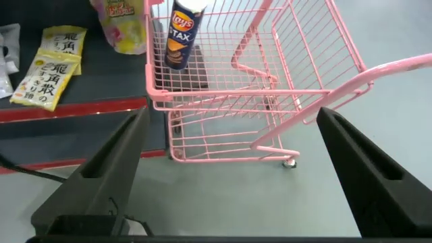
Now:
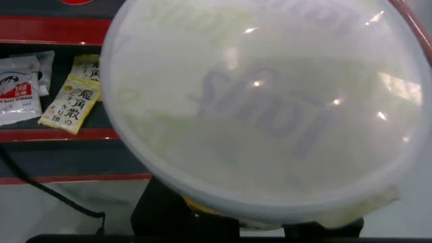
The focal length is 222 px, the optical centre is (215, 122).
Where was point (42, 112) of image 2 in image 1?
[13, 90]
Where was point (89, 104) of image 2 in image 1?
[64, 78]
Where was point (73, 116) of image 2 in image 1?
[47, 92]
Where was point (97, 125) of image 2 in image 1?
[76, 101]
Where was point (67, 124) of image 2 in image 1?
[42, 101]
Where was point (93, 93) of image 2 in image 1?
[68, 66]
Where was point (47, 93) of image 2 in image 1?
[17, 70]
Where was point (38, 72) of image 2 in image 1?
[3, 47]
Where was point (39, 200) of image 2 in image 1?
[30, 188]
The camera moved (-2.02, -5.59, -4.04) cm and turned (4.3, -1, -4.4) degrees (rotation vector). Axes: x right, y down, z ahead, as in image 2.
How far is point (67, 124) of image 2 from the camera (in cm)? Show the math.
Same point in image 1: (42, 101)
Lens distortion: small
Corrected for the turn = (42, 101) rotated by (-4.3, 1, 4.4) degrees = (51, 105)
Parallax in y = 105 - 124 = -19 px
Pixels from centre = 105 - 122 = -17 px
Depth = (focal length * move down - pixels from centre * move ahead) / parallax = (222 * (-5.59) - (-17) * (-4.04)) / (-19) = (-1240.98 - 68.68) / (-19) = -1309.66 / (-19) = 68.9 cm
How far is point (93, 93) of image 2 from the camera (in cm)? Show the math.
Same point in image 1: (68, 66)
Lens distortion: small
Corrected for the turn = (68, 66) rotated by (-4.3, 1, 4.4) degrees = (80, 73)
Parallax in y = 73 - 93 = -20 px
Pixels from centre = 73 - 122 = -49 px
Depth = (focal length * move down - pixels from centre * move ahead) / parallax = (222 * (-5.59) - (-49) * (-4.04)) / (-20) = (-1240.98 - 197.96) / (-20) = -1438.94 / (-20) = 71.9 cm
